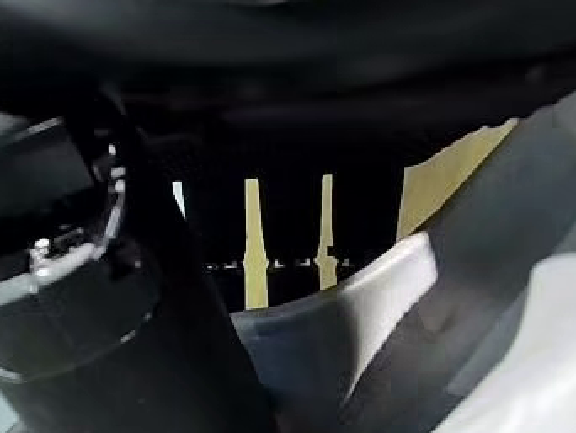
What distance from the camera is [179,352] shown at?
60 millimetres

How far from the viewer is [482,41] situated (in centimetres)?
5.8

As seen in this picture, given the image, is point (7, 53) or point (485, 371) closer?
point (7, 53)

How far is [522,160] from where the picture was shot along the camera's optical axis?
0.370 ft

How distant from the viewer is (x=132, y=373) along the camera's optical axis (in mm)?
57

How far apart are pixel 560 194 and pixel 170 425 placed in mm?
80

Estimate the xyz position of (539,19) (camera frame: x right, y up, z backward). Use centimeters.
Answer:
(2.5, 1.9, -5.9)

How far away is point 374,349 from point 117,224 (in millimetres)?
64

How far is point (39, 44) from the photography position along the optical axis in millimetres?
49

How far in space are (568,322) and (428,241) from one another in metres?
0.05

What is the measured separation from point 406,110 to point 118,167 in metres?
0.03

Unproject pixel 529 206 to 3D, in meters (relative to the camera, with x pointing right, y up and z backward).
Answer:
(0.044, 0.001, -0.101)

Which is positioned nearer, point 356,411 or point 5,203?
point 5,203

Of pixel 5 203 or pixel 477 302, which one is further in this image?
pixel 477 302

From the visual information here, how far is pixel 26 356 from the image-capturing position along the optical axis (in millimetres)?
52

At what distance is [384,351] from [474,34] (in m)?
0.06

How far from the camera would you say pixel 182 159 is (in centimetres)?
7.1

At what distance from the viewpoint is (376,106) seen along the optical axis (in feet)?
0.21

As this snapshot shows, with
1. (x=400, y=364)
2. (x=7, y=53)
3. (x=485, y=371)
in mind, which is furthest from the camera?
(x=400, y=364)

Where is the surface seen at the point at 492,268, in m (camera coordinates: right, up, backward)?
(0.035, -0.010, -0.094)

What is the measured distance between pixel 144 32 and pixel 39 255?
0.083 ft

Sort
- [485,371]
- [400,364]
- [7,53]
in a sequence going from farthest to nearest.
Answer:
1. [400,364]
2. [485,371]
3. [7,53]

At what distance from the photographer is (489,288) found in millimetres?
90
